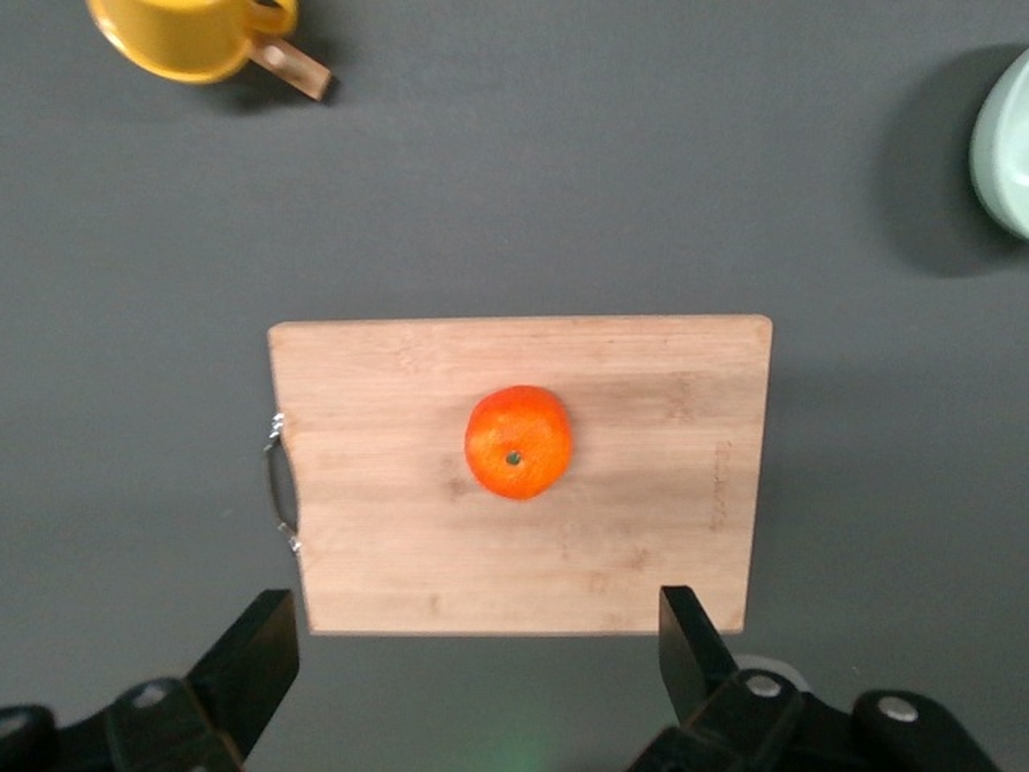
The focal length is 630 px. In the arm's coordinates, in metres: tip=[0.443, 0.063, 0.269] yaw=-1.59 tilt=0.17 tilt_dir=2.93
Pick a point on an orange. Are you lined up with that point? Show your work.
Orange: pixel (520, 433)
Going straight down, the gripper lands at: (514, 403)
Gap right in the image ≈ 0.004 m
Gap up in the image ≈ -0.015 m
Image right, in the arm's axes = (cos(yaw), sin(yaw)) = (cos(-1.59), sin(-1.59)) = (-0.019, -1.000)
Image up, in the arm's axes = (-sin(yaw), cos(yaw)) = (1.000, -0.019)
Move = gap right × image right + gap up × image up = 0.004 × (-0.019, -1.000) + (-0.015) × (1.000, -0.019) = (-0.015, -0.004) m
Goal = tip + move = (0.443, 0.063) + (-0.015, -0.004) = (0.428, 0.059) m
Length of the move = √((-0.015)² + (-0.004)²) = 0.016 m
Lined up (within 0.02 m)? 0.016 < 0.02, so yes
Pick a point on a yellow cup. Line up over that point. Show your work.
Yellow cup: pixel (190, 41)
Going straight down, the gripper lands at: (514, 403)
Gap right in the image ≈ -0.154 m
Gap up in the image ≈ 0.195 m
Image right, in the arm's axes = (cos(yaw), sin(yaw)) = (cos(-1.59), sin(-1.59)) = (-0.019, -1.000)
Image up, in the arm's axes = (-sin(yaw), cos(yaw)) = (1.000, -0.019)
Move = gap right × image right + gap up × image up = -0.154 × (-0.019, -1.000) + 0.195 × (1.000, -0.019) = (0.198, 0.150) m
Goal = tip + move = (0.443, 0.063) + (0.198, 0.150) = (0.641, 0.213) m
Length of the move = √(0.198² + 0.150²) = 0.248 m
Lined up already (within 0.02 m)? 0.248 ≥ 0.02, so no
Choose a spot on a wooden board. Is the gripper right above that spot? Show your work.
Wooden board: pixel (409, 547)
Going straight down, the gripper lands at: (514, 403)
Gap right in the image ≈ -0.081 m
Gap up in the image ≈ -0.123 m
Image right, in the arm's axes = (cos(yaw), sin(yaw)) = (cos(-1.59), sin(-1.59)) = (-0.019, -1.000)
Image up, in the arm's axes = (-sin(yaw), cos(yaw)) = (1.000, -0.019)
Move = gap right × image right + gap up × image up = -0.081 × (-0.019, -1.000) + (-0.123) × (1.000, -0.019) = (-0.121, 0.083) m
Goal = tip + move = (0.443, 0.063) + (-0.121, 0.083) = (0.322, 0.146) m
Length of the move = √((-0.121)² + 0.083²) = 0.147 m
Lined up (within 0.02 m)? 0.147 ≥ 0.02, so no
